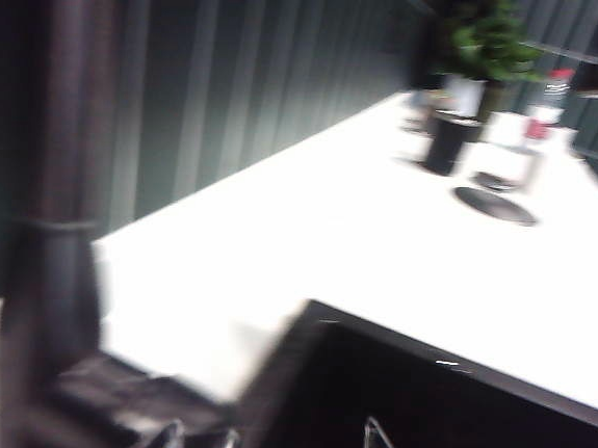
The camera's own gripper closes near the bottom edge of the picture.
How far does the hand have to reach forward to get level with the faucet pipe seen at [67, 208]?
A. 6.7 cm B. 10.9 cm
A
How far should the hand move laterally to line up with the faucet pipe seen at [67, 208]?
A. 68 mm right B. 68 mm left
B
